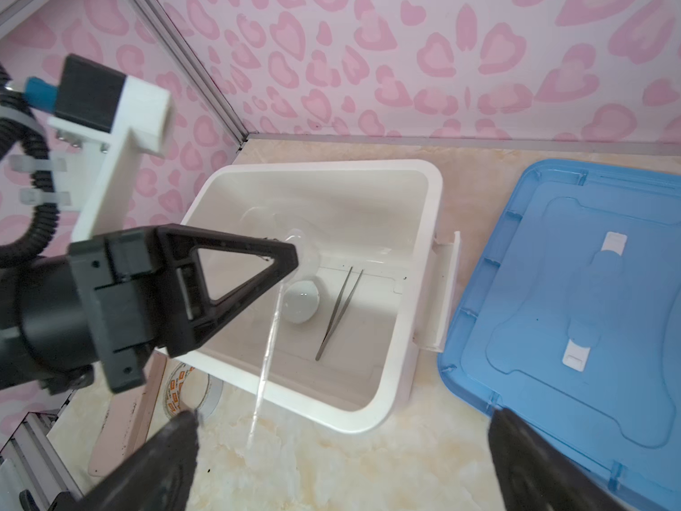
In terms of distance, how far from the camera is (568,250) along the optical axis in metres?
0.365

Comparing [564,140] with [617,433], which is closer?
[617,433]

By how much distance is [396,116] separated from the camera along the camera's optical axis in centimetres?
57.2

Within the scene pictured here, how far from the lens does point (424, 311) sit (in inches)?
9.33

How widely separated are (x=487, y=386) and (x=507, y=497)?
11.12 inches

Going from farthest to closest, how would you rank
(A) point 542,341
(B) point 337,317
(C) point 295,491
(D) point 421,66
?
(D) point 421,66
(B) point 337,317
(C) point 295,491
(A) point 542,341

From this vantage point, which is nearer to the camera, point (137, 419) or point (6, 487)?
point (137, 419)

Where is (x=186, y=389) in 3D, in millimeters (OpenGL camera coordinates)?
(-244, -199, -483)

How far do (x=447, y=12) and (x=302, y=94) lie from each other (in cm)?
32.1

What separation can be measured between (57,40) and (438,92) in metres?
0.660

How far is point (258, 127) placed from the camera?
2.612ft

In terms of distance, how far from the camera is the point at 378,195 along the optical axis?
0.346 metres

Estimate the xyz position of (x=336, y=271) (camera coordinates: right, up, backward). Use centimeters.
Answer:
(-0.5, -2.4, -48.1)

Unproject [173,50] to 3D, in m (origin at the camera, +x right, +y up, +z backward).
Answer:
(-0.362, 0.417, -0.654)

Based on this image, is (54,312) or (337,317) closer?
(54,312)

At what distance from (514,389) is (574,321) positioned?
98mm

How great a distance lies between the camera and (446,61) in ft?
1.478

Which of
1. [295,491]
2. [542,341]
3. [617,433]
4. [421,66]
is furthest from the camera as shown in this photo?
[421,66]

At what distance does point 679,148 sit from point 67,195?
2.098ft

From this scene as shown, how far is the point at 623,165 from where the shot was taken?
39.4 cm

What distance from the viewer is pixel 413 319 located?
225mm

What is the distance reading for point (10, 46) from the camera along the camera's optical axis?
19.00 inches
